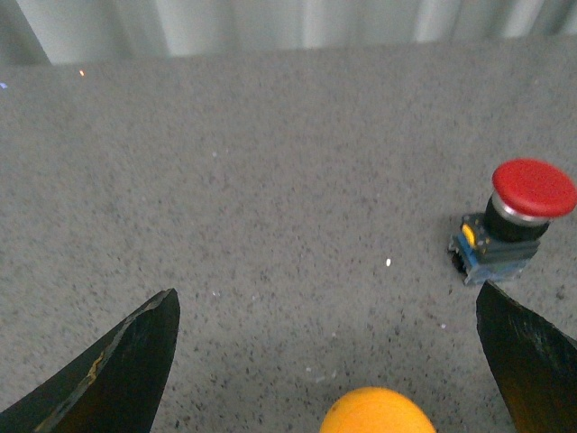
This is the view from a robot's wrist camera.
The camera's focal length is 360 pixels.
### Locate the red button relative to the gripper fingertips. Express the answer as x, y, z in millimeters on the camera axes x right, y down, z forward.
(108, -38, 67)

